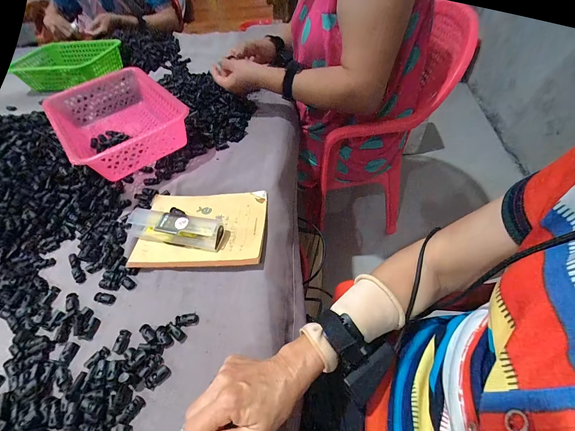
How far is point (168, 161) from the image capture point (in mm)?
542

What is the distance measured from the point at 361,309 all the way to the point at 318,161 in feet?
1.595

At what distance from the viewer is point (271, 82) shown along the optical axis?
618 mm

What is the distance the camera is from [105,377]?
315mm

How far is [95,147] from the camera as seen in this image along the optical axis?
0.566 meters

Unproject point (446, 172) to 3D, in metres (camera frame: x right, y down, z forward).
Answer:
(0.891, -0.239, 1.520)

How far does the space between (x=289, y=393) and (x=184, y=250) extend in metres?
0.255

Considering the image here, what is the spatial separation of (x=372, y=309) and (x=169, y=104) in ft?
1.767

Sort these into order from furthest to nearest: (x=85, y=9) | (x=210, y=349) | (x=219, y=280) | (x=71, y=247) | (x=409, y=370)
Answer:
(x=85, y=9)
(x=71, y=247)
(x=219, y=280)
(x=210, y=349)
(x=409, y=370)

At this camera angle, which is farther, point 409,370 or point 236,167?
point 236,167

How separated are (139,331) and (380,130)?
639 millimetres

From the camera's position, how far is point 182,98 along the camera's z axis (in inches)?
24.04

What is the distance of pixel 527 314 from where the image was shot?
18.5cm

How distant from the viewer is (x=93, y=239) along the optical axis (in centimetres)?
46.5

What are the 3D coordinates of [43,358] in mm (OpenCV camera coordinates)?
(-311, 182, 346)

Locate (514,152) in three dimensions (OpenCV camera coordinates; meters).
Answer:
(1.129, -0.314, 1.350)

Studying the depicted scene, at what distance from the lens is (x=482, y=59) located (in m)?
1.727

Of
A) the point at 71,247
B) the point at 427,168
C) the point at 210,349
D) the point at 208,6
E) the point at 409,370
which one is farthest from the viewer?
the point at 208,6

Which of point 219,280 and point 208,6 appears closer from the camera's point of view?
point 219,280

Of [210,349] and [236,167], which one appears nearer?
[210,349]

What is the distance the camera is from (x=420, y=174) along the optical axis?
1.473 metres

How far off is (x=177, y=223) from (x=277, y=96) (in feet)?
1.316

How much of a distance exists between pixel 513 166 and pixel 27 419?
1884 mm
